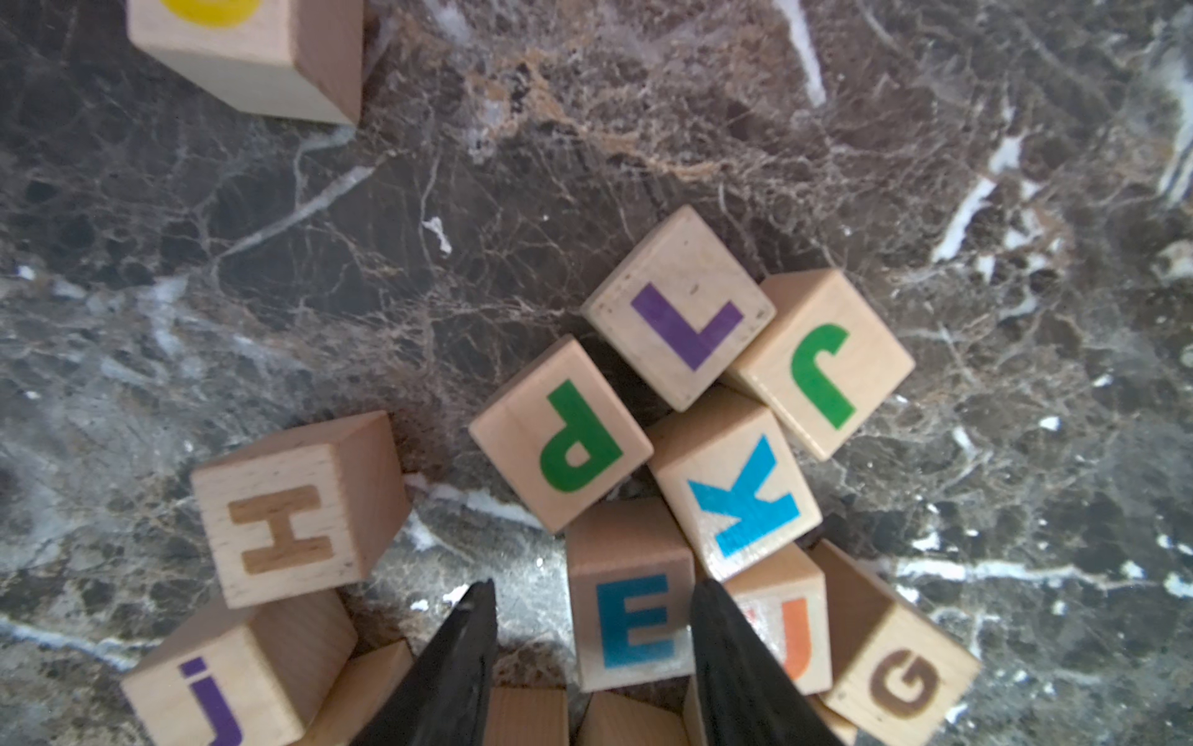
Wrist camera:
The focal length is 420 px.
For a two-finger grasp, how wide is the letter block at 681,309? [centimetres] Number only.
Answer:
3.0
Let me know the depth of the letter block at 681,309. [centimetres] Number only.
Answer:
8.7
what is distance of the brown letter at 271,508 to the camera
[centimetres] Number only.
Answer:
8.7
